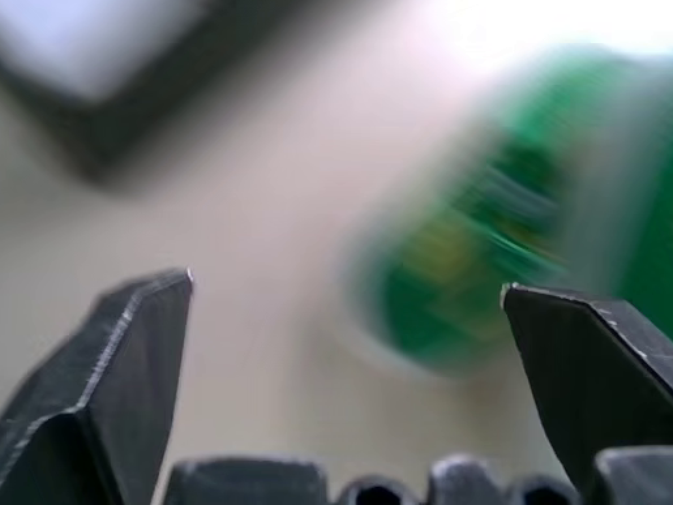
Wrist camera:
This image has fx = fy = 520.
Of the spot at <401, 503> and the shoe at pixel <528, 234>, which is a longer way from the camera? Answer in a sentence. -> The shoe at pixel <528, 234>, it's more distant.
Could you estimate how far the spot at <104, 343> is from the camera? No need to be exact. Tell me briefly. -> 7 centimetres.
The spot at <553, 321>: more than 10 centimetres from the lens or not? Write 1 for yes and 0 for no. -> 0
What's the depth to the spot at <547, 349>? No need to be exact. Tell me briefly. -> Roughly 9 centimetres.
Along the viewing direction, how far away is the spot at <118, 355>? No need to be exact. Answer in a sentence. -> I'd say 6 centimetres.
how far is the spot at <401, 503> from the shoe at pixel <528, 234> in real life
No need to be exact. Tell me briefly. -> Looks like 12 centimetres.
